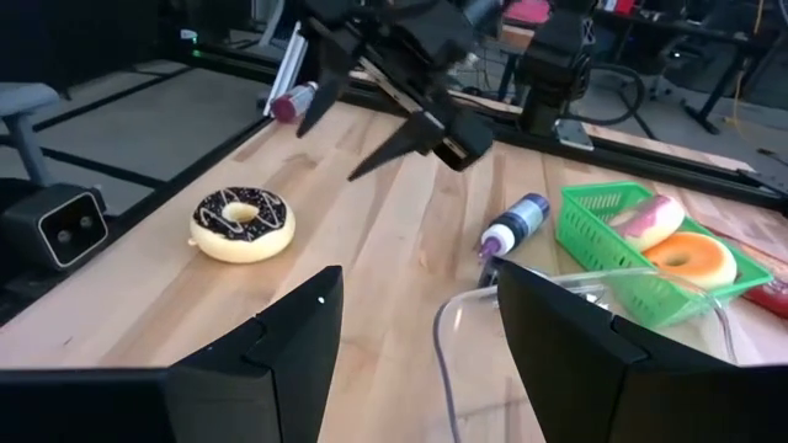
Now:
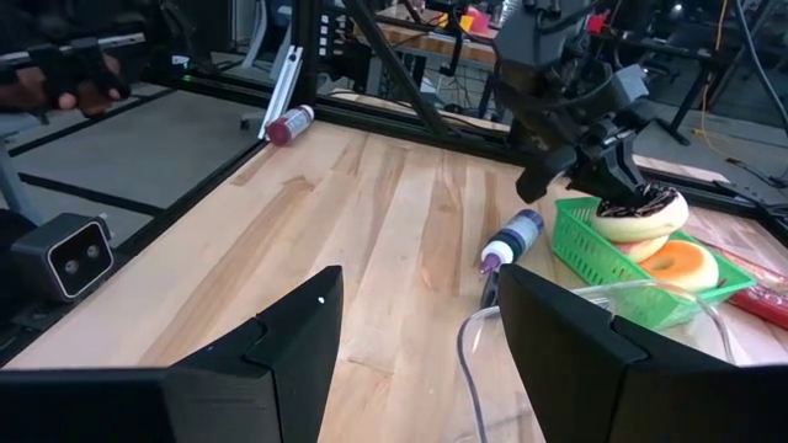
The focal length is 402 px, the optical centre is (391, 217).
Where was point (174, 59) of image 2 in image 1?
[182, 34]
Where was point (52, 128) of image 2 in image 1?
[75, 104]
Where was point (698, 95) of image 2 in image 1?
[732, 81]
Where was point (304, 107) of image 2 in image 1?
[311, 84]
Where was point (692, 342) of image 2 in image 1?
[697, 340]
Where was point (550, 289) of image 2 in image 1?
on the gripper
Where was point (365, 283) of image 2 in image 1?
[359, 262]
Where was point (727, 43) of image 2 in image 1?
[766, 26]
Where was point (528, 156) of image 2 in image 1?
[539, 139]
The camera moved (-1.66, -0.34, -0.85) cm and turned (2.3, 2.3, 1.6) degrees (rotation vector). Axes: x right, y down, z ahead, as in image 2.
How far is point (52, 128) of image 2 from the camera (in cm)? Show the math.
In image 1: (75, 104)
Lens distortion: small
Corrected for the turn = (75, 104) rotated by (-2.3, -2.3, -1.6) degrees = (49, 127)
Parallax in x = 49 - 52 = -3 px, too small to triangulate
Depth by eye ≈ 215.4 cm
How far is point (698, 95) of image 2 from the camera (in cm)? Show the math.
In image 1: (732, 81)
Lens distortion: small
Corrected for the turn = (732, 81) rotated by (-2.3, -2.3, -1.6) degrees = (698, 94)
Parallax in y = 94 - 95 = -1 px, too small to triangulate
Depth by eye ≈ 387.7 cm
